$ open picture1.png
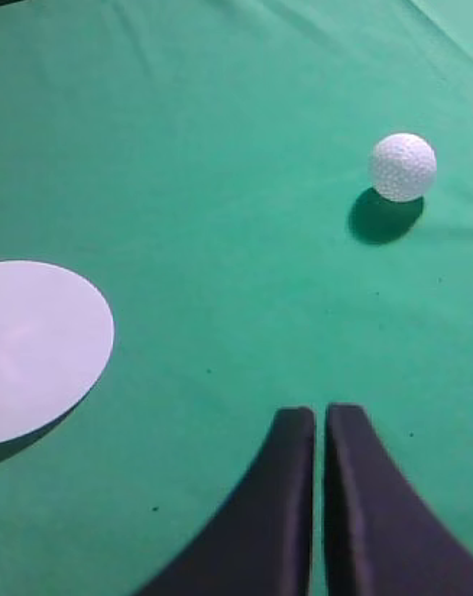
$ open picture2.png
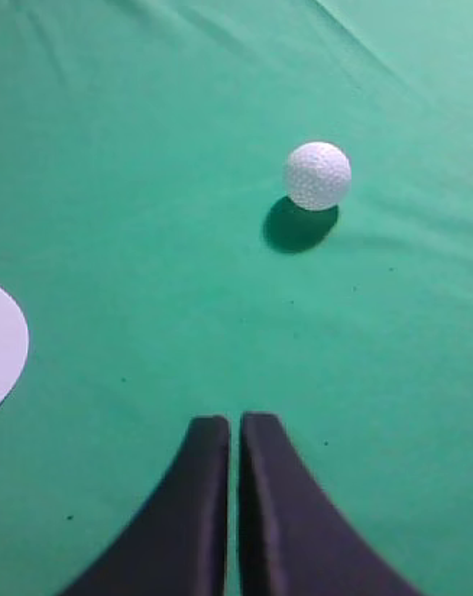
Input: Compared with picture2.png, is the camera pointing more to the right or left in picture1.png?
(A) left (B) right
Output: (A)
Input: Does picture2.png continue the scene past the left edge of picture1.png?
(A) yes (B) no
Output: (B)
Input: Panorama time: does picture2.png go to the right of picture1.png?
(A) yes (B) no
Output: (A)
